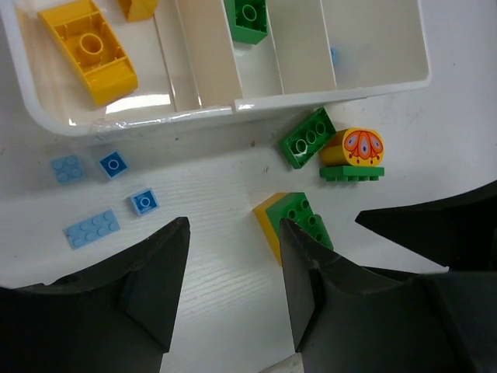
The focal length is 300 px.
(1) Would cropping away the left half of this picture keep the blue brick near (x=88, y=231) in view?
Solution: No.
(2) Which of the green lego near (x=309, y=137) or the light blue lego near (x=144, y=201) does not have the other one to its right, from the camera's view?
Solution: The green lego.
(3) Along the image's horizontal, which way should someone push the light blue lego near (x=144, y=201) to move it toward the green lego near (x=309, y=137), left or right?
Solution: Right.
